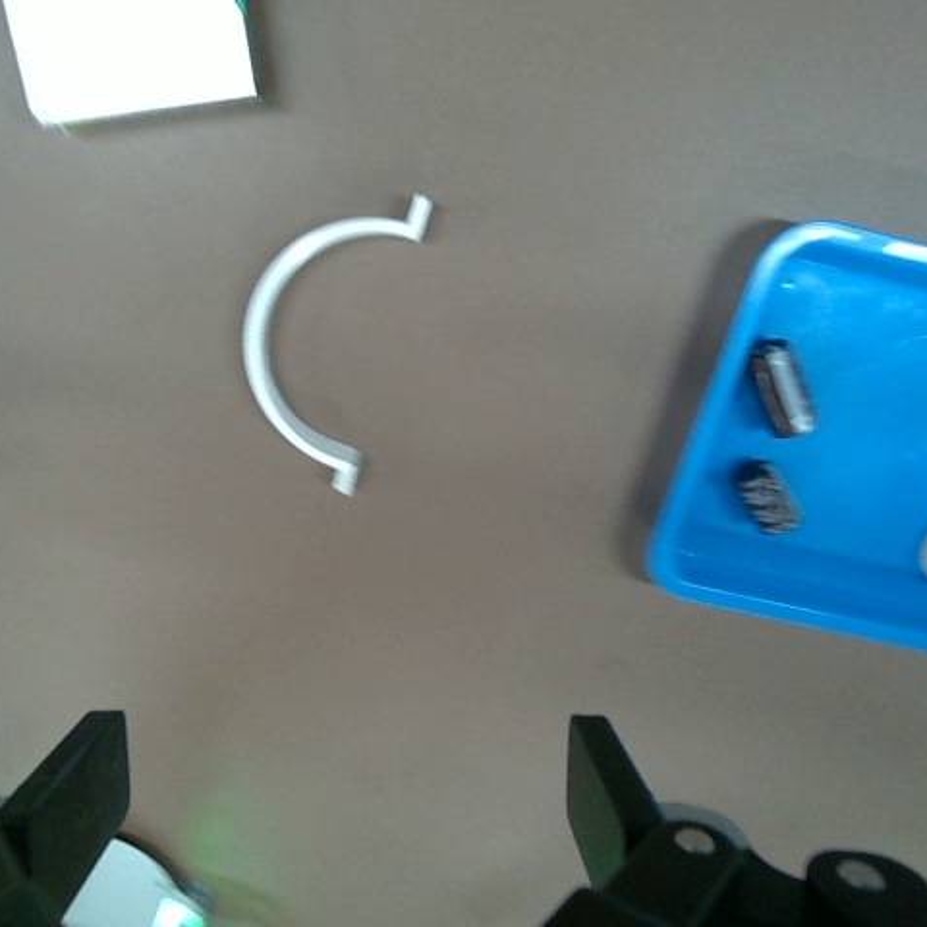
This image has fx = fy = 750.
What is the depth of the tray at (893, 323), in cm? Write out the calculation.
Real size ~ 26.8 cm
Edge pixels: (823, 628), (905, 241)
Size in pixels = sqrt((905 - 823)**2 + (628 - 241)**2) = 396 px
Distance from the camera = focal length * real size / size in pixels = 750 * 26.8 / 396 = 50.8 cm
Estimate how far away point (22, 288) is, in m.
0.499
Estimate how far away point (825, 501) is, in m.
0.537
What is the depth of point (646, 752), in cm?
61.5
